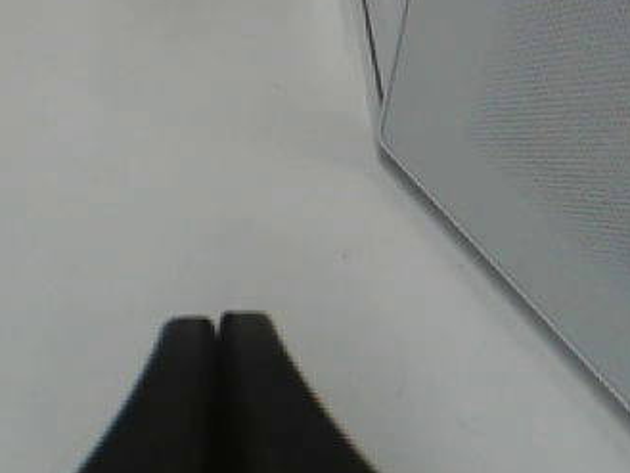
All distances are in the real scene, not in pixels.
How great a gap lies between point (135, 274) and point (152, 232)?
2.2 centimetres

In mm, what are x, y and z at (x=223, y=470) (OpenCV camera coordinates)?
(-10, 26, 108)

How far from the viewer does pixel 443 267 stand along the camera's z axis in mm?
403

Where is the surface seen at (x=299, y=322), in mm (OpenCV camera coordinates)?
(-6, 34, 381)

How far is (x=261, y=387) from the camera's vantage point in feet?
0.326

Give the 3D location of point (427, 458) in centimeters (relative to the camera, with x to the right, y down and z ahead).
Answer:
(3.9, 7.7, 35.3)

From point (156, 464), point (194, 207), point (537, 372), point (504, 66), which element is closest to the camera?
point (156, 464)

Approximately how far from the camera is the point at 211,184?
1.372 ft

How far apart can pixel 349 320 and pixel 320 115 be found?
0.363ft

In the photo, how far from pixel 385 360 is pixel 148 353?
91 mm

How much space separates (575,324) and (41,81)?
10.36 inches

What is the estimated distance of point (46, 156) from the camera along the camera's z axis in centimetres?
42.0

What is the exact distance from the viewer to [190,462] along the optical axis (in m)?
0.087

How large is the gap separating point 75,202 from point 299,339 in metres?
0.116

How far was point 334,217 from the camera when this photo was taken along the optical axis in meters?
0.413

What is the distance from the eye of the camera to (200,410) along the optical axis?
0.315 ft

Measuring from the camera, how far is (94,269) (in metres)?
0.387

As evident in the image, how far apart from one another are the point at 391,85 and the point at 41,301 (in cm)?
17.0

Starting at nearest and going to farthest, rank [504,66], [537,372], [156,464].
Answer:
[156,464], [504,66], [537,372]

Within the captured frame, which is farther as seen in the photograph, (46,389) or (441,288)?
(441,288)

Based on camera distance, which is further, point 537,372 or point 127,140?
point 127,140

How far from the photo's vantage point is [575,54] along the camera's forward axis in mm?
304

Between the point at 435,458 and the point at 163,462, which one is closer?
the point at 163,462
